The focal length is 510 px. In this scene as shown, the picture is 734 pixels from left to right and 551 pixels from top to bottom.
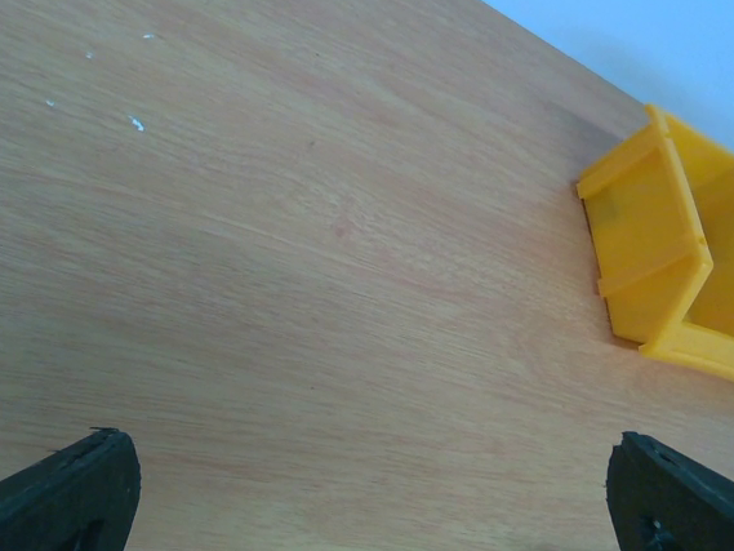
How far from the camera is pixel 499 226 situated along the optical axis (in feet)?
1.11

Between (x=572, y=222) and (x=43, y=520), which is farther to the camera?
(x=572, y=222)

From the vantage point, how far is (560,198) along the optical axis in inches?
15.43

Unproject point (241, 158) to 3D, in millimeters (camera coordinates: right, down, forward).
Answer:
(-64, -60, 259)

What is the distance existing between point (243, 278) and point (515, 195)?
0.716ft

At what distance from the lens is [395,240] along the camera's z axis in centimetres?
28.5

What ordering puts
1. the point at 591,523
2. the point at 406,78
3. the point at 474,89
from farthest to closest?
1. the point at 474,89
2. the point at 406,78
3. the point at 591,523

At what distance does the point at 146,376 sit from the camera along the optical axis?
19.0 centimetres

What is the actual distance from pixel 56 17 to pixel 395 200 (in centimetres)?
19.3

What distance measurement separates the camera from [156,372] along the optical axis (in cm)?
19.2

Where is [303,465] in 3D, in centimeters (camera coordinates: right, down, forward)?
(-2.6, 7.7, 20.3)

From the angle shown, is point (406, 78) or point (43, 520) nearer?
point (43, 520)

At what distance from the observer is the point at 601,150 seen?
1.527 feet

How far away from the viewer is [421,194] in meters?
0.31

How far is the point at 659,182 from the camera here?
0.34 metres

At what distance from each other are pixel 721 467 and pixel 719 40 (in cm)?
42.6

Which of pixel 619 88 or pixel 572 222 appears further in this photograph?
pixel 619 88

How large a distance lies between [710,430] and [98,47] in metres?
0.45

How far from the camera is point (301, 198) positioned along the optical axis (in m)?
0.27

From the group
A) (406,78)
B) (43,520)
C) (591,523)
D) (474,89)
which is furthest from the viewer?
(474,89)

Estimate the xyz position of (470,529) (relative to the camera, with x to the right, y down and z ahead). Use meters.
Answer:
(0.047, 0.115, 0.226)

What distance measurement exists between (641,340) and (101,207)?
313 millimetres

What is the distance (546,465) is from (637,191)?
8.08 inches
